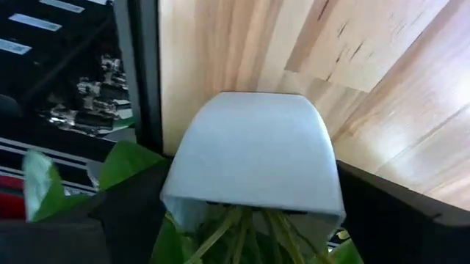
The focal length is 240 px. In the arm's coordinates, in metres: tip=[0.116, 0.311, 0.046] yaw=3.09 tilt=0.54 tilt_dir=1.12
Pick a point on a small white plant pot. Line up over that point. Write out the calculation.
Small white plant pot: at (253, 150)
Going straight down, the gripper lands at: (257, 172)
Error right in the picture ≈ -0.002 m
Error up in the picture ≈ 0.021 m
Picture right, in the arm's axes = (cos(yaw), sin(yaw)) = (cos(3.09), sin(3.09)) = (-0.999, 0.052)
Picture up, in the arm's axes = (-sin(yaw), cos(yaw)) = (-0.052, -0.999)
Move = error right × picture right + error up × picture up = -0.002 × (-0.999, 0.052) + 0.021 × (-0.052, -0.999) = (0.001, -0.021) m
Target = tip + move = (0.116, 0.311) + (0.001, -0.021) = (0.117, 0.290) m
Distance to move = √(0.001² + (-0.021)²) = 0.021 m
Already lined up (within 0.02 m)? 0.021 ≥ 0.02, so no
